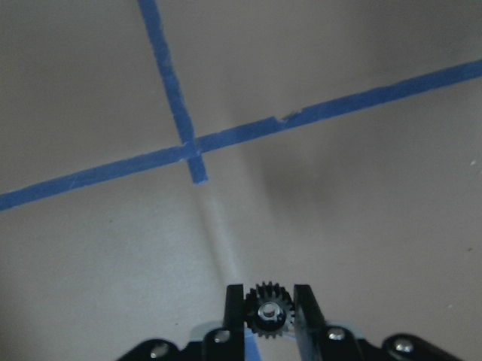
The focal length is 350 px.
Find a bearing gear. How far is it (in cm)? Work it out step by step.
Position in the image: (268, 304)
Edge pixels: (267, 283), (271, 336)
Size in the image = √((271 − 267)² + (336 − 283)²) = 53 px
True size ≈ 2.2 cm
Distance = focal length × true size ÷ size in the image = 350 × 2.2 ÷ 53 = 14.5 cm
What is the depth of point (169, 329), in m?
0.23
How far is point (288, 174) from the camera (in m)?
0.22
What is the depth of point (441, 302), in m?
0.23
